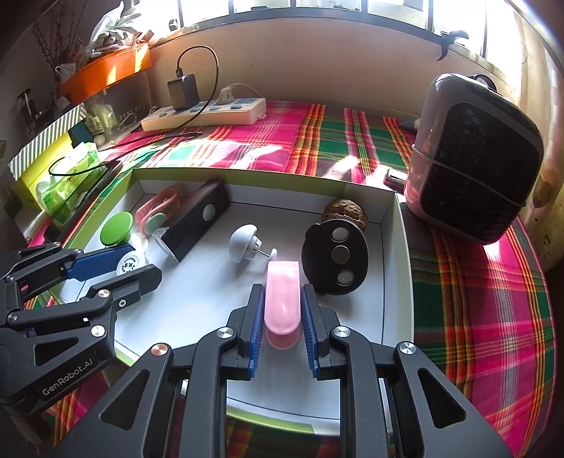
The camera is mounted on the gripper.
Q: If the arm on the image's right takes whichever of the two is further right, which does it take, the walnut or the white knob?
A: the walnut
Q: To bring the green-lidded jar toward the black oval palette, should the gripper drag it leftward in the image?
A: no
Q: If the green-lidded jar is pushed straight away from the black oval palette, which way does the green-lidded jar slide in the image, left or right?
A: left
Q: If the photo is flipped horizontally, on which side of the small white bottle at (130, 262) would the pink clip appear: left or right?
A: left
Q: Going from the bottom of the image toward the top, which do you get to later: the green-lidded jar or the pink clip?
A: the green-lidded jar
Q: In normalised coordinates running from -1 at the left edge to +1 at the right edge, is the small white bottle at (130, 262)'s horizontal coordinate positive or negative?
A: negative
